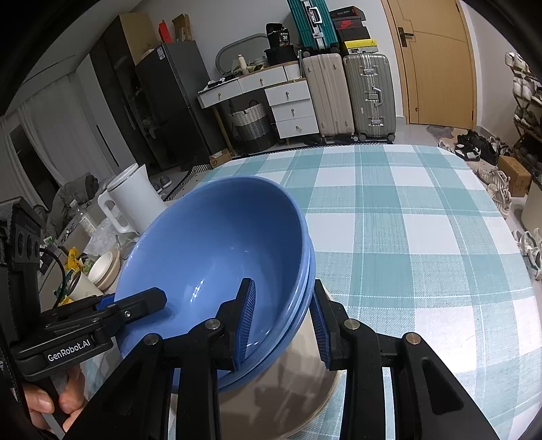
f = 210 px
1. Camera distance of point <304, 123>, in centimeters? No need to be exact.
Somewhere near 177 cm.
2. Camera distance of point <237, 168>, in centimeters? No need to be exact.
Somewhere near 57 cm.
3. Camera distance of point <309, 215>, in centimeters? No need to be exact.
Somewhere near 34 cm.
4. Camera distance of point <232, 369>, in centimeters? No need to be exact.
Somewhere near 6 cm.
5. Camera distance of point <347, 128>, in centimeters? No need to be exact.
Somewhere near 169 cm.
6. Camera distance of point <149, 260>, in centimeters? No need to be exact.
Somewhere near 17 cm.
